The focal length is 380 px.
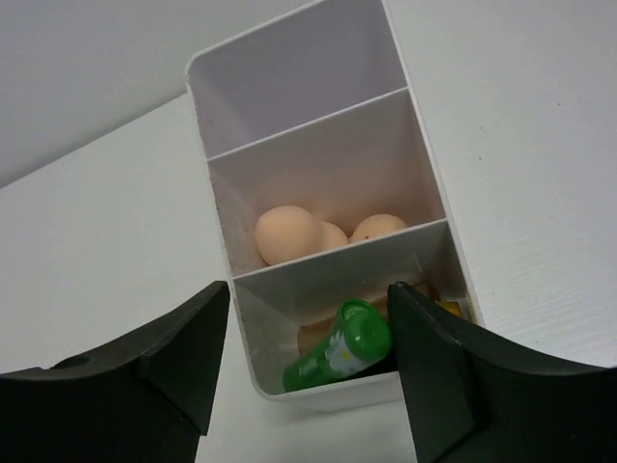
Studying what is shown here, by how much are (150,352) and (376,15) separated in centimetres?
16.3

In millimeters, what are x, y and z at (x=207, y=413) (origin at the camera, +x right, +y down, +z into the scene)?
(-34, 57, 121)

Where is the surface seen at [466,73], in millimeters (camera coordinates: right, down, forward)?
(118, -127, 294)

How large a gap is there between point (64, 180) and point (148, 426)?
17.16 inches

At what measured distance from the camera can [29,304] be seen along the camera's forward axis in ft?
1.12

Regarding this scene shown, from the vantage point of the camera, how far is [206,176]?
16.7cm

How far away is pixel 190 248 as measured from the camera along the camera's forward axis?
0.30 meters

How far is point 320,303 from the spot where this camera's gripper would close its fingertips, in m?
0.04

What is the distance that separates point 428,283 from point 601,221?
0.11 meters

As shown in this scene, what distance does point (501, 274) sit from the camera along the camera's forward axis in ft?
0.70

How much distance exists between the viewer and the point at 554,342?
7.41 inches

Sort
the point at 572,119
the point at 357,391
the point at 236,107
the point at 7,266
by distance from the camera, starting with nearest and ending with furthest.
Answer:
the point at 357,391 < the point at 236,107 < the point at 572,119 < the point at 7,266

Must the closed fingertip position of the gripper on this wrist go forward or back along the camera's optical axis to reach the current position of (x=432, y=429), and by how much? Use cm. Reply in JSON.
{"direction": "back", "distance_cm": 4.8}

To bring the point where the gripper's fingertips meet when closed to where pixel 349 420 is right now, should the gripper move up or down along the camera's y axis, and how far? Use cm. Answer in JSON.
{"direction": "down", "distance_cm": 7.7}

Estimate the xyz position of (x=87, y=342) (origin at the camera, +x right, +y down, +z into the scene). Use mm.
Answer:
(-179, 83, 294)

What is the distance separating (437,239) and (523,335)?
86mm

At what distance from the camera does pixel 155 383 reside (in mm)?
81

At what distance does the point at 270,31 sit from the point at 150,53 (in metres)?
0.28

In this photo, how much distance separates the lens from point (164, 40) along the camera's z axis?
0.38 meters

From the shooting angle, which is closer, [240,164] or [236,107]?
[240,164]

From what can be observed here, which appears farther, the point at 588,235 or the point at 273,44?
the point at 588,235

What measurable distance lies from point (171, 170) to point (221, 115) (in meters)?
0.19

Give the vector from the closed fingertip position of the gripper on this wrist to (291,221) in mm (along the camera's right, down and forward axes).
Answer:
(-9, -29, 33)

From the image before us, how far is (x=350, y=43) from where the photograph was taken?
0.18m

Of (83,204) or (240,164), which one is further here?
(83,204)

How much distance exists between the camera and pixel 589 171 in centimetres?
22.4

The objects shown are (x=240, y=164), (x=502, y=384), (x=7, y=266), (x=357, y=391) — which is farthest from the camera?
(x=7, y=266)
